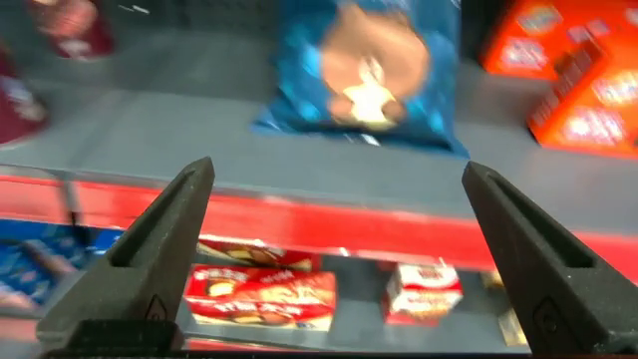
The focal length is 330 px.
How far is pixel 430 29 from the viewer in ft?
0.89

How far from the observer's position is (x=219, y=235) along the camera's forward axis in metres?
0.28

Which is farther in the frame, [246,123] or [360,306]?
[360,306]

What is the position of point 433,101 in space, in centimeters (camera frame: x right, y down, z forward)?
(10.4, -7.1, 29.9)

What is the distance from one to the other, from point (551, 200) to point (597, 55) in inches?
5.18

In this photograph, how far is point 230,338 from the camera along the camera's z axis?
1.929ft

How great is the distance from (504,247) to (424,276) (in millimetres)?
495

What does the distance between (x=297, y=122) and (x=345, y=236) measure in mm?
116

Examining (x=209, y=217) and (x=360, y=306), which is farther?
(x=360, y=306)

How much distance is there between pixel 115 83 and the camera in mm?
363

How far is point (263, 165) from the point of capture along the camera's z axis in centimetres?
28.8

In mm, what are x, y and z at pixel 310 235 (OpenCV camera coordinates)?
(-7, 47, 273)

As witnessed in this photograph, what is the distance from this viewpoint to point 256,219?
10.57 inches

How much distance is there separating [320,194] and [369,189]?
4.1 centimetres

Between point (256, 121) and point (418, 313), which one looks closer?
point (256, 121)

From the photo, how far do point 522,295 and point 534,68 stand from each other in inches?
18.08

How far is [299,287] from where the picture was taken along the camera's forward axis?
0.55m

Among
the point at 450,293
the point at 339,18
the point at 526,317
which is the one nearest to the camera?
the point at 526,317

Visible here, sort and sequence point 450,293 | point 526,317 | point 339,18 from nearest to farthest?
1. point 526,317
2. point 339,18
3. point 450,293

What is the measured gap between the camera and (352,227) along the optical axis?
26.8cm

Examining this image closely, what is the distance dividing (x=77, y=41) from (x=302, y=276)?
0.45 m

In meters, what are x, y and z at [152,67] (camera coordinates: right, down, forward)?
(-0.200, -0.134, 0.392)

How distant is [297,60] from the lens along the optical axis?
11.32 inches
